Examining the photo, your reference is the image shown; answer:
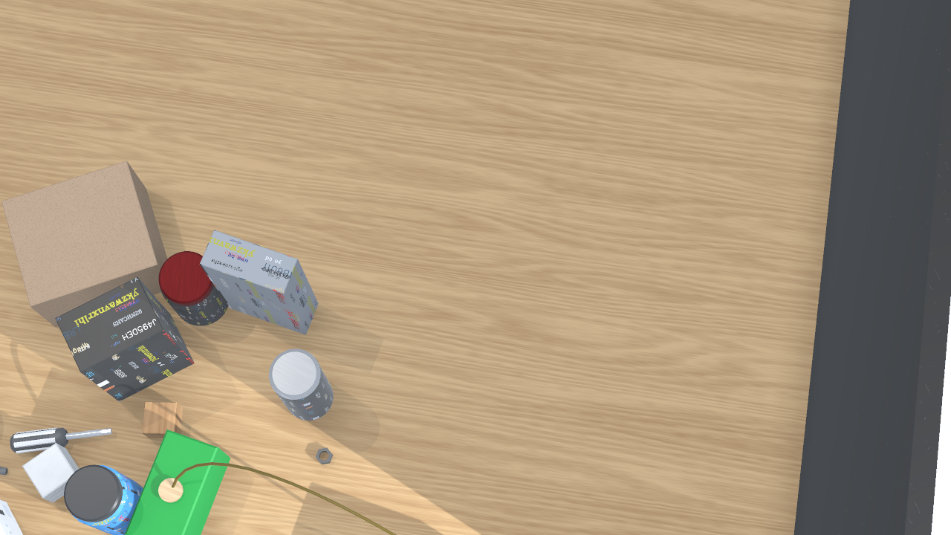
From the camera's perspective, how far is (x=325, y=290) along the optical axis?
1.724 m

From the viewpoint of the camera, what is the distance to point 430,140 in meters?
1.770

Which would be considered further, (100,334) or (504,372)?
(504,372)

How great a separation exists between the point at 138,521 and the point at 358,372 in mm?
287

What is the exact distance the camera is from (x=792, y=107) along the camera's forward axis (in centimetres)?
177.5

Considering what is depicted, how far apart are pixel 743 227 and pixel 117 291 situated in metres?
0.694

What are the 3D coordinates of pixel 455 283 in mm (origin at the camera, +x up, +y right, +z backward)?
(-18, -23, -1724)

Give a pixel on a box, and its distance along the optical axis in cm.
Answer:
(125,340), 154.2 cm

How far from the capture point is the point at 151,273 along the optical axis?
65.05 inches

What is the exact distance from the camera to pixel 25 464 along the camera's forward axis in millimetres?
1634

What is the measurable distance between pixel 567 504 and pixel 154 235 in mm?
539

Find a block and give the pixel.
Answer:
(161, 418)

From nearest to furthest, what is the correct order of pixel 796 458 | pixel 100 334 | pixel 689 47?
1. pixel 100 334
2. pixel 796 458
3. pixel 689 47

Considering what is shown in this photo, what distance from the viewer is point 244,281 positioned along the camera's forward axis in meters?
1.541

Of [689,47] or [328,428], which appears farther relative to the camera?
[689,47]

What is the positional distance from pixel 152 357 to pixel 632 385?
519 mm

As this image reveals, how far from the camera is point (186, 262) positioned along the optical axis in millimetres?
1630

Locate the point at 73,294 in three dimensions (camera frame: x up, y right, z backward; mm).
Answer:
(-29, -428, -1633)

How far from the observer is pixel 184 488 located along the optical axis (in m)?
1.586
